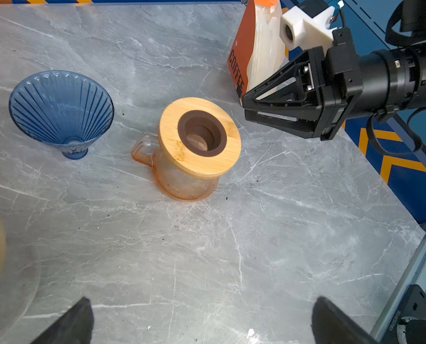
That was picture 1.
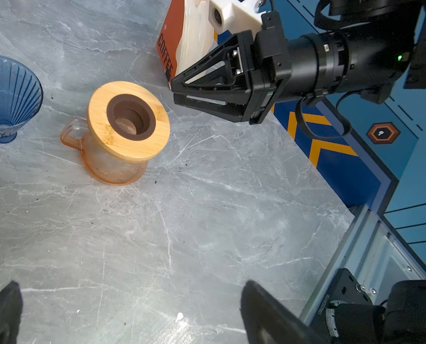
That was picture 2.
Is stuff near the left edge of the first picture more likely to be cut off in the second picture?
Yes.
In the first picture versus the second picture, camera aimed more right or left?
Left.
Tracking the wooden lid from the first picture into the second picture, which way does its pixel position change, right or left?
Left.
